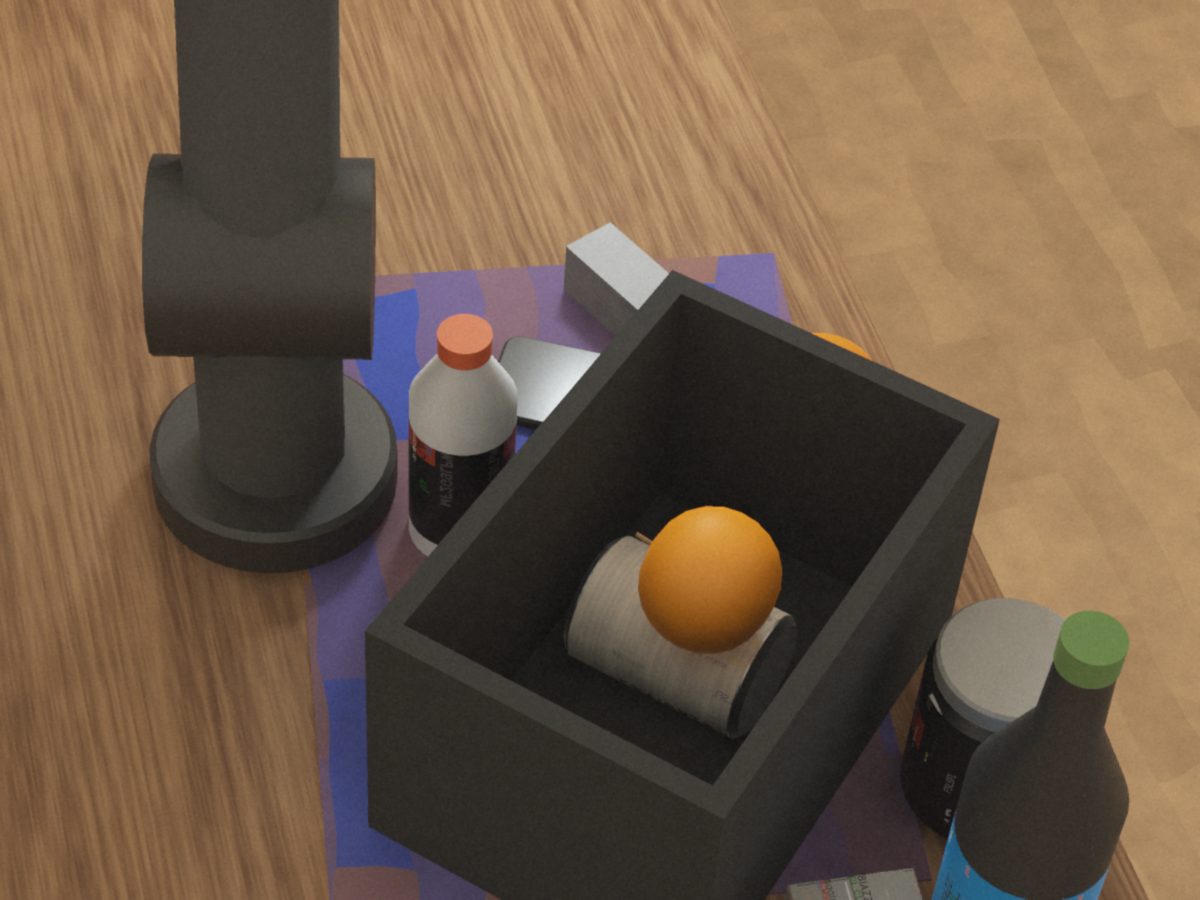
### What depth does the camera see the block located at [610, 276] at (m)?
1.67 metres

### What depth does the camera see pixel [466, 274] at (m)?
1.72 metres

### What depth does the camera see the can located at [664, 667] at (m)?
1.45 metres

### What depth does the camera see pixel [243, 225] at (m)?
1.40 metres

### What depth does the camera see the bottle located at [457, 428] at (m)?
1.47 metres

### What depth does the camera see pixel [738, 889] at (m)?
1.35 metres

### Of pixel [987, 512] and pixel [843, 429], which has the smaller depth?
Pixel [843, 429]

